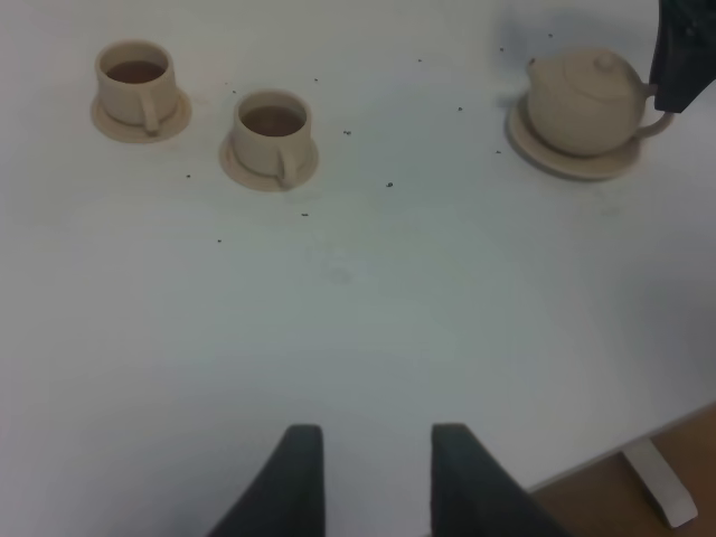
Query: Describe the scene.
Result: A white table holds two beige cups on saucers at the upper left and a matching teapot on a saucer at the upper right. Small dark specks are scattered on the tabletop, and a brown floor shows at the lower right. Dark gripper fingers reach in from the bottom edge.
Query: From the camera, how far is the wide saucer at (x=559, y=167) in mm?
Result: 512 mm.
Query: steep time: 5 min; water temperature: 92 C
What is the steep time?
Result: 5 min
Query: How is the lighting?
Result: Dim and soft
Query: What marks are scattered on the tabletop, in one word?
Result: Specks
